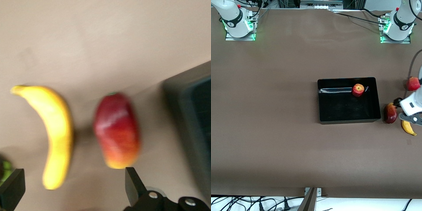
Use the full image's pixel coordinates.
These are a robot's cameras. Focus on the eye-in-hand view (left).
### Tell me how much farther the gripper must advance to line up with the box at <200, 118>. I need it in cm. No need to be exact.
about 11 centimeters

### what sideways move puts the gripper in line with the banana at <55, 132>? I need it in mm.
left by 38 millimeters

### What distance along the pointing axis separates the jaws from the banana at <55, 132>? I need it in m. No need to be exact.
about 0.10 meters

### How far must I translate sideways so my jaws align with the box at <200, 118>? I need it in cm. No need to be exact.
right by 19 centimeters

